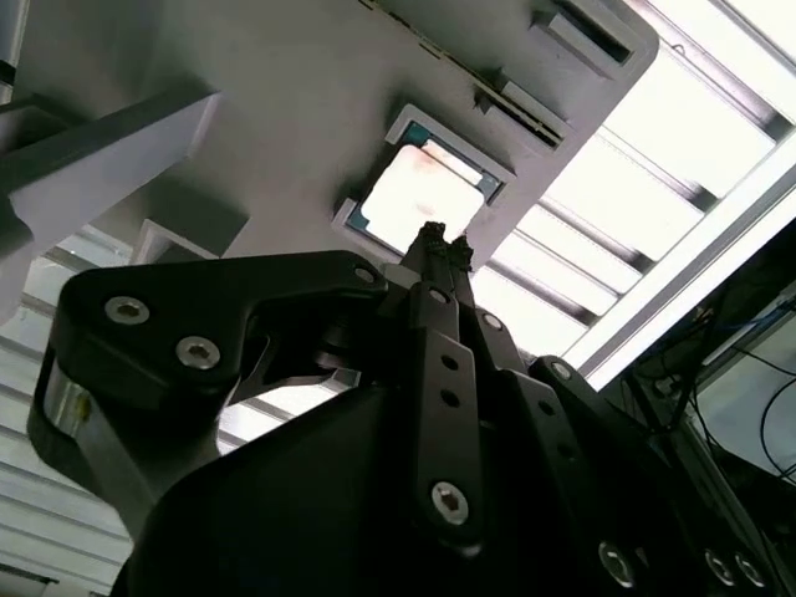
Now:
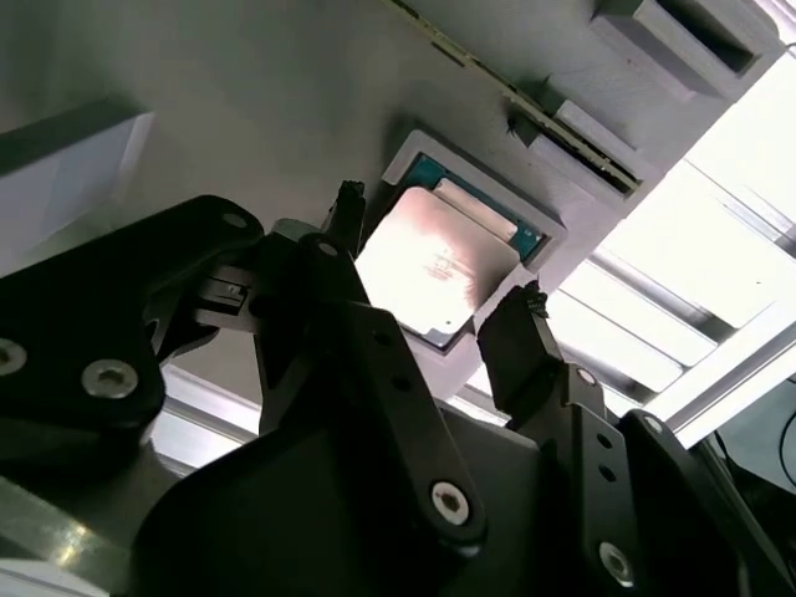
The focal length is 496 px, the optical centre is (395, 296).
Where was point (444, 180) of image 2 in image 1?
[429, 141]
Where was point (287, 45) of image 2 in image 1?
[318, 45]
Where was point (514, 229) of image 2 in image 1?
[479, 177]
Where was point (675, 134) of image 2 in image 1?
[594, 108]
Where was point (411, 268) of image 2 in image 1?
[405, 206]
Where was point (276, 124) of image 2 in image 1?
[309, 102]
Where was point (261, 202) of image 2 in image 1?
[296, 160]
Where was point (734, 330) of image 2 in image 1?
[654, 262]
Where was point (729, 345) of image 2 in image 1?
[651, 275]
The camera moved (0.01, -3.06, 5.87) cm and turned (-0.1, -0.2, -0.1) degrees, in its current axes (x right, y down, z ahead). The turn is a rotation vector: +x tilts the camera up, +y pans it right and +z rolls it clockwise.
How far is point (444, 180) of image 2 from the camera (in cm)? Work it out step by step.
In image 1: (429, 141)
Lens distortion: small
Corrected for the turn = (429, 141) rotated by (0.1, 0.2, 0.1) degrees = (431, 140)
Shift in y = 140 - 180 = -40 px
Pixels from centre = 140 - 296 = -156 px
Depth = (focal length · move down - pixels from centre · move ahead) / shift = (496 · (-3.06) - (-156) · 5.87) / (-40) = (-1517.76 - (-915.72)) / (-40) = -602.04 / (-40) = 15.1 cm
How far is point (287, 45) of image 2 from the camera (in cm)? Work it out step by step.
In image 1: (318, 45)
Lens distortion: small
Corrected for the turn = (318, 45) rotated by (0.1, 0.2, 0.1) degrees = (320, 44)
Shift in x = 320 - 287 = 33 px
Pixels from centre = 320 - 395 = -75 px
Depth = (focal length · move right - pixels from centre · move ahead) / shift = (496 · 0.01 - (-75) · 5.87) / 33 = (4.96 - (-440.25)) / 33 = 445.21 / 33 = 13.5 cm
